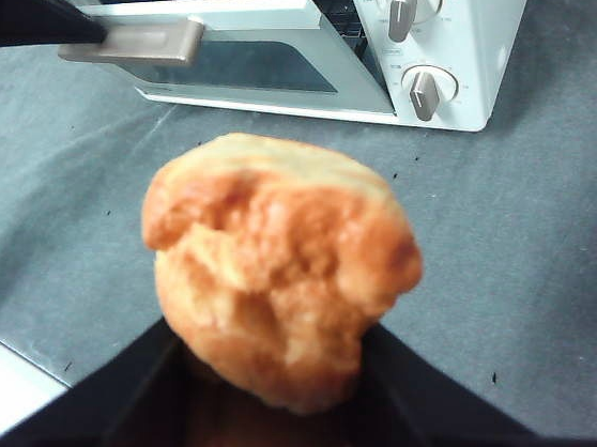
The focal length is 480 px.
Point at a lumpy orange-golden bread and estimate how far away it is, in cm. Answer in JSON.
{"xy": [281, 240], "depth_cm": 7.8}
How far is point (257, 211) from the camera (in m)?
0.080
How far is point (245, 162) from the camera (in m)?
0.088
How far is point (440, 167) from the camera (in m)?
0.375
